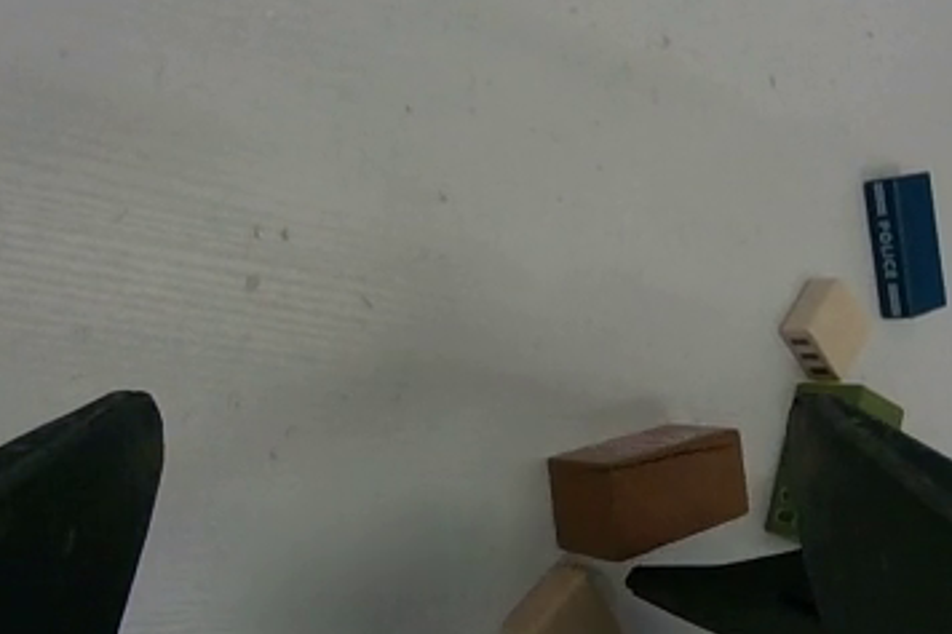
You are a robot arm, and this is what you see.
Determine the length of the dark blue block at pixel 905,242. 2.3 inches
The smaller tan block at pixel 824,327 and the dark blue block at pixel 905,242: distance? 2.6 inches
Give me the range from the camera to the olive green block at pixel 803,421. 5.2 inches
